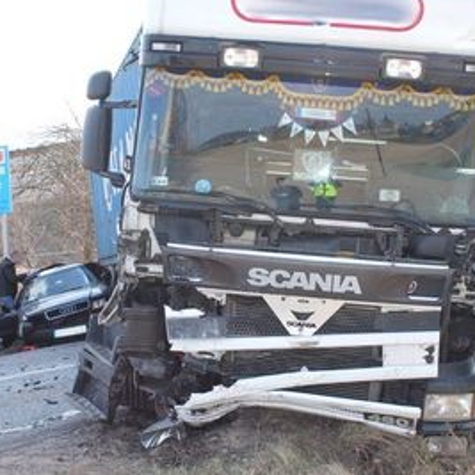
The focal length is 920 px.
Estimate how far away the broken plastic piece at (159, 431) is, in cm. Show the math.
Opposite edges: (139, 441), (185, 427)
Actual span ≈ 33.6 cm
Apparent span = √((185 - 139)² + (441 - 427)²) = 48 px
Depth = focal length × actual span / apparent span = 920 × 33.6 / 48 = 644.0 cm
